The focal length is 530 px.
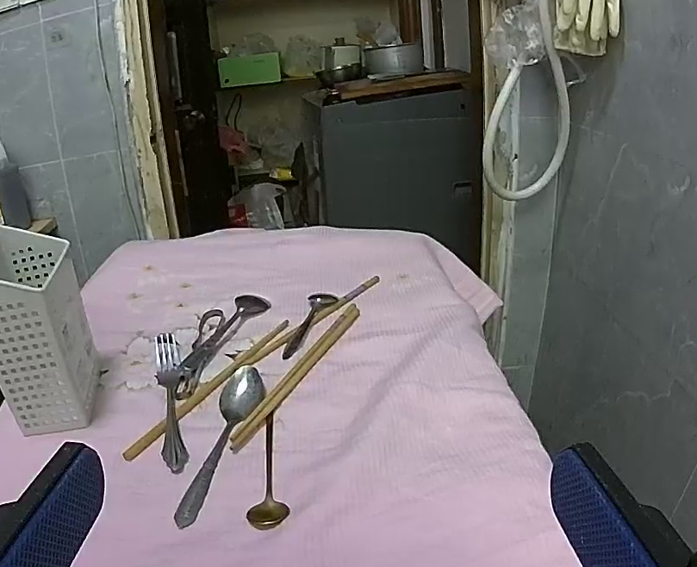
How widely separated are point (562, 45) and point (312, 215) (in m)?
1.169

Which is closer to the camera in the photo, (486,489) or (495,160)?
(486,489)

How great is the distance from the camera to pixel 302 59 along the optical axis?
2.112 metres

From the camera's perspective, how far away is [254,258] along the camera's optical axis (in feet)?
2.289

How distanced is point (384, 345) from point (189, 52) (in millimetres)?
1544

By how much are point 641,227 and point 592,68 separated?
0.979 ft

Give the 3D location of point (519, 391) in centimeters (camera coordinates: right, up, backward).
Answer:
(43.5, -27.0, -127.8)

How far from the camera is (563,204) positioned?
3.338 feet

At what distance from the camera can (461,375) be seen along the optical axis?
455 millimetres

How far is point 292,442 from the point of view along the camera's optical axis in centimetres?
39.4

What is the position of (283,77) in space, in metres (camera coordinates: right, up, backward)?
(-0.259, 0.838, -2.041)

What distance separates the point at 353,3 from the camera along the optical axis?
2070mm

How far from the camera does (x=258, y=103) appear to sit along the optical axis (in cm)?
215.1

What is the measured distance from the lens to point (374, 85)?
133.6 centimetres

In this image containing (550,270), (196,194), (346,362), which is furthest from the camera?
(196,194)

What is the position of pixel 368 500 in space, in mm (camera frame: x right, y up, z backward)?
(14, -146, -337)

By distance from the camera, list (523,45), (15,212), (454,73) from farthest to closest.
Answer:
(454,73), (15,212), (523,45)

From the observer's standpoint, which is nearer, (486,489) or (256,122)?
(486,489)

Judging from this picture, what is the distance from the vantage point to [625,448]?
0.811m

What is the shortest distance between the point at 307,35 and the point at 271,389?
6.644 feet

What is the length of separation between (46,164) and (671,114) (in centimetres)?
112.3

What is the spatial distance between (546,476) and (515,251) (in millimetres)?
828

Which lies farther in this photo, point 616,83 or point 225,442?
point 616,83
